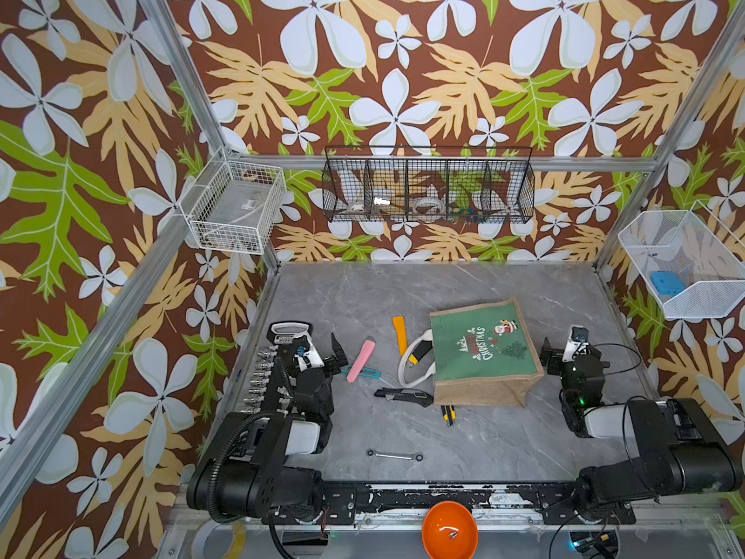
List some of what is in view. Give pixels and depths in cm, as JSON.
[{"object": "small silver wrench", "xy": [419, 457], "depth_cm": 81.9}, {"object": "blue object in basket", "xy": [667, 282], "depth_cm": 81.5}, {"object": "white wire basket", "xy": [232, 207], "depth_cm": 86.5}, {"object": "white mesh basket", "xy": [694, 266], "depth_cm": 82.8}, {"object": "black wire basket", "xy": [385, 185], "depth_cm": 101.2}, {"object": "black base rail", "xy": [547, 504], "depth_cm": 75.3}]
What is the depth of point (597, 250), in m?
1.230
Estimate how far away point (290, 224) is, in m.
1.126
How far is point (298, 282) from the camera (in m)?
1.183
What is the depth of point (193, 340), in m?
0.820
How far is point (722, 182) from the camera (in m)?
0.753
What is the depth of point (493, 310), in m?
0.937
